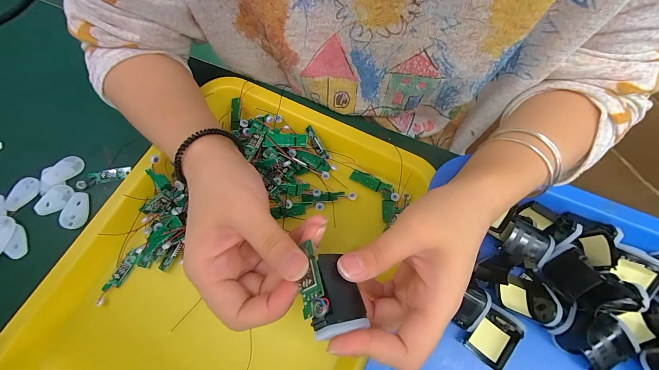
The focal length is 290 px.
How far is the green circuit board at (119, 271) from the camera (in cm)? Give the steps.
Edges: (140, 246), (107, 291)
Actual size ≈ 5.1 cm
Size in pixels = √((140 - 107)² + (291 - 246)²) = 56 px
Distance = focal length × actual size / size in pixels = 290 × 5.1 / 56 = 26.4 cm
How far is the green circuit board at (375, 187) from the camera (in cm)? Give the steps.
Edges: (352, 171), (399, 199)
Actual size ≈ 5.3 cm
Size in pixels = √((399 - 352)² + (199 - 171)²) = 55 px
Distance = focal length × actual size / size in pixels = 290 × 5.3 / 55 = 27.9 cm
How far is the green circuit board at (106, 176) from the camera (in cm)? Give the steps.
Edges: (87, 178), (131, 169)
Actual size ≈ 4.6 cm
Size in pixels = √((131 - 87)² + (178 - 169)²) = 45 px
Distance = focal length × actual size / size in pixels = 290 × 4.6 / 45 = 29.6 cm
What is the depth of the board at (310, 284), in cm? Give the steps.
Edges: (303, 242), (313, 316)
Actual size ≈ 4.0 cm
Size in pixels = √((313 - 303)² + (316 - 242)²) = 75 px
Distance = focal length × actual size / size in pixels = 290 × 4.0 / 75 = 15.5 cm
